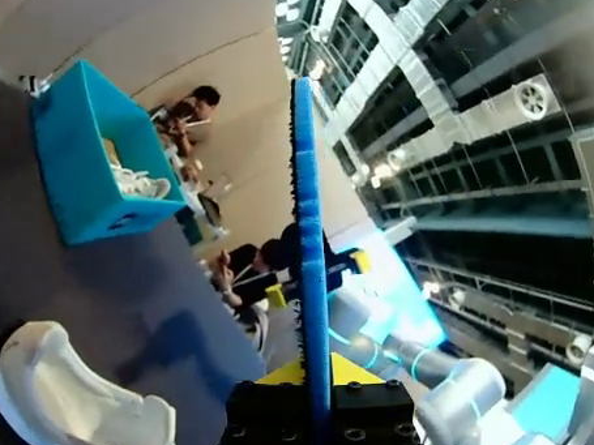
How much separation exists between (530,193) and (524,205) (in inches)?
12.13

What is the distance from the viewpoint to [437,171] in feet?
18.21

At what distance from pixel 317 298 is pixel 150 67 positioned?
2435 mm

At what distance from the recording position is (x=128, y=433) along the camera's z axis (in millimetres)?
161

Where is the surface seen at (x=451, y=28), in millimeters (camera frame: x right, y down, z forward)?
(2432, -3373, 3234)

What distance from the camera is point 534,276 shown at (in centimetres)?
375.5

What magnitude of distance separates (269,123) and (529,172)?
4.20 metres

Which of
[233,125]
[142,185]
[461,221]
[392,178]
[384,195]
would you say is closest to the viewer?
[142,185]

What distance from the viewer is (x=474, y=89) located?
3.60 meters

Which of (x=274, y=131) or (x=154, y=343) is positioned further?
(x=274, y=131)

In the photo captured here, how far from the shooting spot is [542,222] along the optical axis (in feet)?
10.41

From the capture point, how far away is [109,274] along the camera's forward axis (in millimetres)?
411

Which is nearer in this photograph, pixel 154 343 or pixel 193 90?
pixel 154 343

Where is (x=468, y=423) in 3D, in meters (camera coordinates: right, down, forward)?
(0.316, 0.373, 0.340)

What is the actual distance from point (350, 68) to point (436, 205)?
3.84m

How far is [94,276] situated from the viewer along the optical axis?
1.206 feet

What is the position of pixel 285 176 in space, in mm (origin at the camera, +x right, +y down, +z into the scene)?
(-112, -425, 2550)

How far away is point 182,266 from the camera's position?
79.7cm

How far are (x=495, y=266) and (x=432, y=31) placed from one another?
15.810ft

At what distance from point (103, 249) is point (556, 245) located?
5430 millimetres

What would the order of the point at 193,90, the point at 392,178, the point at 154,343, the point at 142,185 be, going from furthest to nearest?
1. the point at 392,178
2. the point at 193,90
3. the point at 142,185
4. the point at 154,343

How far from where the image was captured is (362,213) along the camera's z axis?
2445mm
